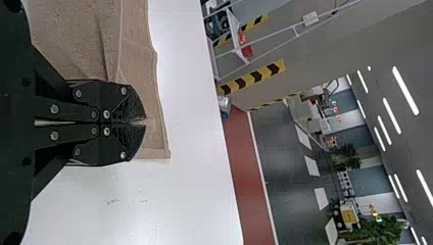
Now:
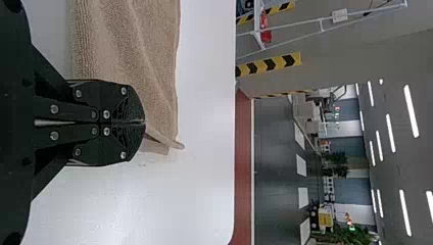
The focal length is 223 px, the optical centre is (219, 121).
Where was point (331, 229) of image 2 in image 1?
[358, 225]
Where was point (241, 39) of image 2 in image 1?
[223, 59]
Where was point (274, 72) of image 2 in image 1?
[262, 83]
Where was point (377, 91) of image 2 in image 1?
[368, 78]
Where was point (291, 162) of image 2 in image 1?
[301, 165]
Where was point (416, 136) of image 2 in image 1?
[416, 113]
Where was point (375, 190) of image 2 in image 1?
[392, 175]
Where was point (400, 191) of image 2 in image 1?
[417, 171]
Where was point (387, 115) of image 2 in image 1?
[384, 99]
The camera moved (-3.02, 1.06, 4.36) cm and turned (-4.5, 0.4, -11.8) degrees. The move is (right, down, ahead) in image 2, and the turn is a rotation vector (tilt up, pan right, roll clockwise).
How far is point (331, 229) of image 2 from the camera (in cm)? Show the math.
In image 1: (358, 225)
Lens distortion: small
Without the rotation = (358, 225) rotated by (4.5, -0.4, 11.8) degrees = (329, 229)
Parallax in x = 329 − 331 = -2 px, too small to triangulate
Estimated depth ≈ 742.1 cm
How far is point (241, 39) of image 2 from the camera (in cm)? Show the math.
In image 1: (223, 59)
Lens distortion: small
Without the rotation = (223, 59) rotated by (4.5, -0.4, 11.8) degrees = (236, 42)
Parallax in x = 236 − 241 = -5 px, too small to triangulate
Estimated depth ≈ 246.8 cm
